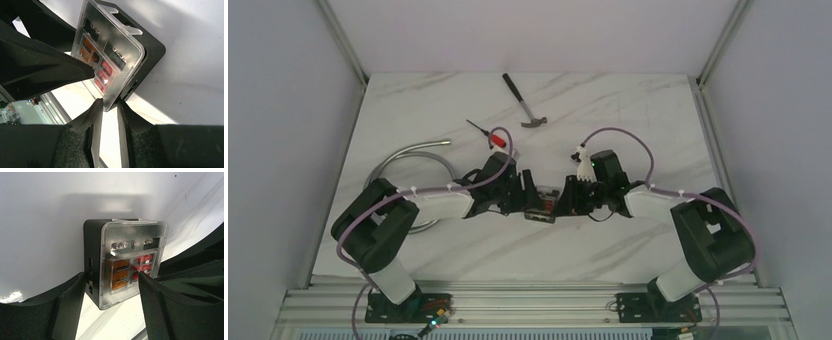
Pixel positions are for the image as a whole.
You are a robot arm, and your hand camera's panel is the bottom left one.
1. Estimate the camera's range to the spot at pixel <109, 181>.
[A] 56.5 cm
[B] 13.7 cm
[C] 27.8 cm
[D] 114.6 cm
B
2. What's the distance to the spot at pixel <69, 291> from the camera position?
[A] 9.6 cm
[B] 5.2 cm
A
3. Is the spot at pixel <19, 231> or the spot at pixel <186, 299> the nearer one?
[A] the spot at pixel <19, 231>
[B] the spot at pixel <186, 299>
B
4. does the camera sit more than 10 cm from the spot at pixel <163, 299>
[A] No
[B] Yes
A
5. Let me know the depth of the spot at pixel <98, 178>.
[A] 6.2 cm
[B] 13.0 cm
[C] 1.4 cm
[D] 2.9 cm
B
